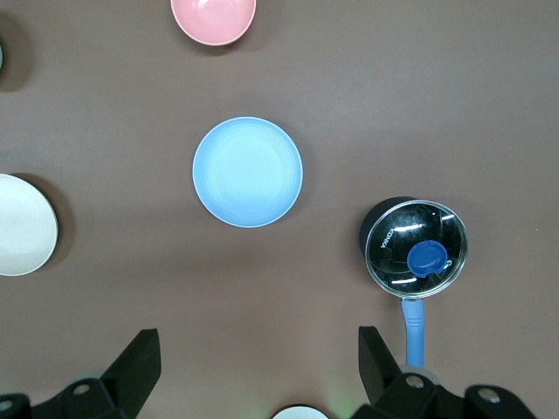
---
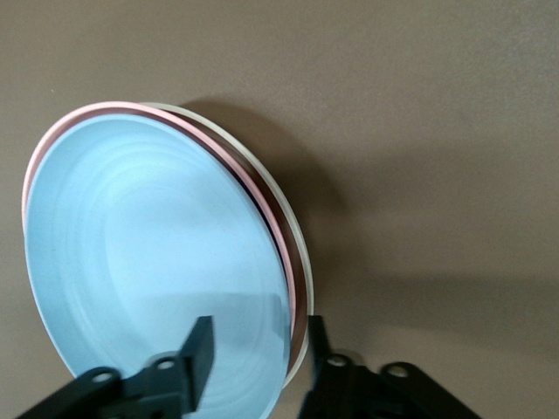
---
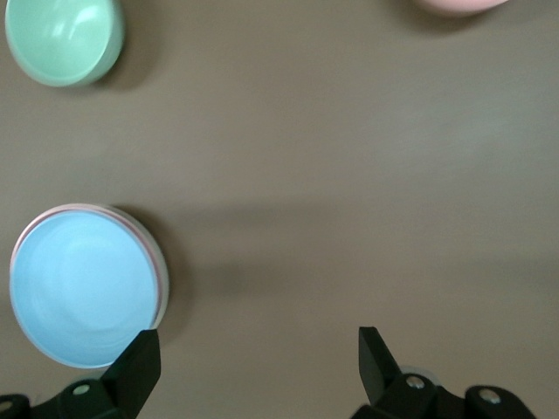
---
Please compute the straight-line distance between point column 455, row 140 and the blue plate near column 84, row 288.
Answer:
48.4cm
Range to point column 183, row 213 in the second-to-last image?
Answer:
20.2cm
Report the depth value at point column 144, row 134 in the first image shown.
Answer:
62.0cm
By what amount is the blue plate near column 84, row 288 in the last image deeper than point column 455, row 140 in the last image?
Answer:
6.5cm
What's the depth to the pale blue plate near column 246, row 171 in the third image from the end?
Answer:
62.5cm
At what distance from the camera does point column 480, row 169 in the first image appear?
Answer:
61.5cm
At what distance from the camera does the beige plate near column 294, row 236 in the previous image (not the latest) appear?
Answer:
17.0cm
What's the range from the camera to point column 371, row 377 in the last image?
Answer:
12.5cm
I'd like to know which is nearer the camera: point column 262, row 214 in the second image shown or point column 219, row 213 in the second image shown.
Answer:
point column 262, row 214 in the second image shown
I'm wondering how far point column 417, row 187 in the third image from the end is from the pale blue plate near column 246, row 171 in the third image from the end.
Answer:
31.8cm
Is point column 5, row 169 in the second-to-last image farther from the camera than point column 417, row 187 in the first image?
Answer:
no
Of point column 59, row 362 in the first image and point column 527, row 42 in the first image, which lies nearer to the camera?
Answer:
point column 527, row 42 in the first image
